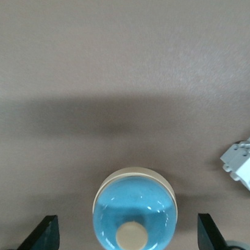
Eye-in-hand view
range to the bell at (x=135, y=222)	14.5 centimetres
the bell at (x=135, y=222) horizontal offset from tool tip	right: 0.6 centimetres
